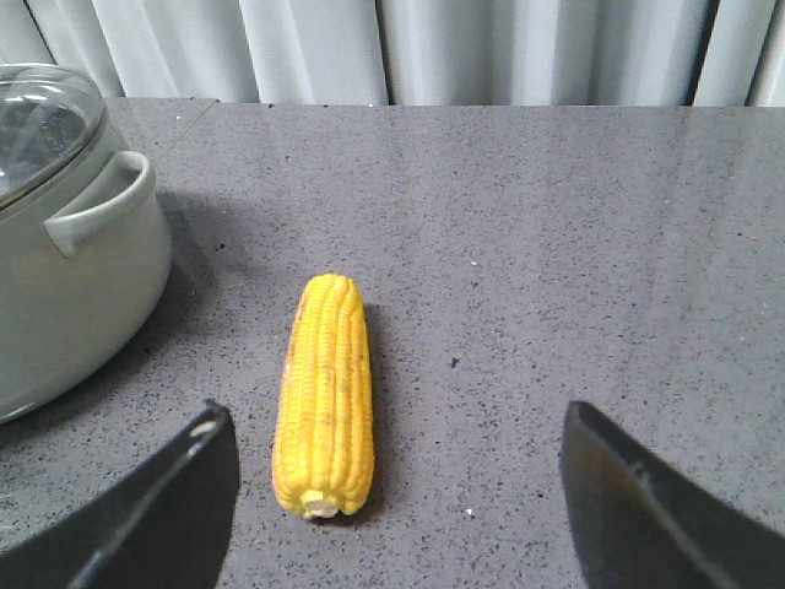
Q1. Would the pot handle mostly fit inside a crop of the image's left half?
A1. Yes.

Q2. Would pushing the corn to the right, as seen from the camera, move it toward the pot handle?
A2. No.

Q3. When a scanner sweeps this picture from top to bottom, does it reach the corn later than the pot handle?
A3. Yes.

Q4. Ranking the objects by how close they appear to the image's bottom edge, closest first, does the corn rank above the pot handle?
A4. Yes.

